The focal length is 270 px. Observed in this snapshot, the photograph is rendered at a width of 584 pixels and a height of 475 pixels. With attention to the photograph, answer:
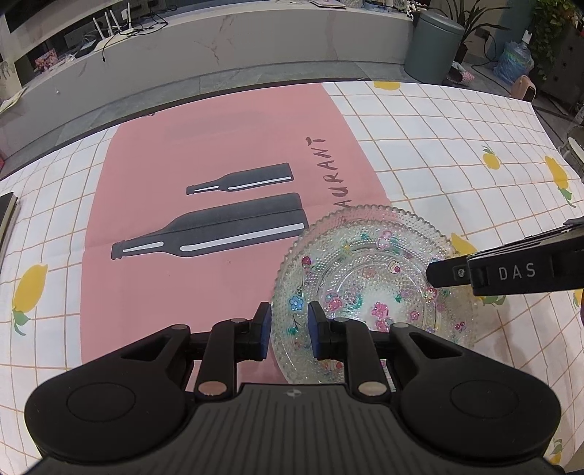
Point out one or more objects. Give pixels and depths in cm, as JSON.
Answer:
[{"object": "pink placemat", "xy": [219, 146], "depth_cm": 27.4}, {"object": "tablecloth", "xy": [456, 139], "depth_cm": 30.5}]

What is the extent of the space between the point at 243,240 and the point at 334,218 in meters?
0.076

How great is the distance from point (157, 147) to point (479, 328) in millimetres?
379

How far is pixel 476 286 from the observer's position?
0.103m

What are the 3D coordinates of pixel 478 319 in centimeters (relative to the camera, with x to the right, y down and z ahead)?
(16.4, 6.7, 19.4)

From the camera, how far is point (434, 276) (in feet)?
0.522

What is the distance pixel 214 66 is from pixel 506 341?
55.80 inches

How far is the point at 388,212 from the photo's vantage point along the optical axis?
195mm

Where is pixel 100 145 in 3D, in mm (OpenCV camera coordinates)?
(-258, -133, 281)

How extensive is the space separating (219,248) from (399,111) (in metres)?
0.294

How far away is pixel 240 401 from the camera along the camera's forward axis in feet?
0.181

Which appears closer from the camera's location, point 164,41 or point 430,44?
point 164,41

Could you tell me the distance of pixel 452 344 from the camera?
0.077m

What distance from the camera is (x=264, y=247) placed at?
21.8 cm

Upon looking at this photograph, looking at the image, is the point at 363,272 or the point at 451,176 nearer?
the point at 363,272

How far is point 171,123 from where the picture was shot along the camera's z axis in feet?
0.975

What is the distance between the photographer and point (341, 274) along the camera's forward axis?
0.623ft
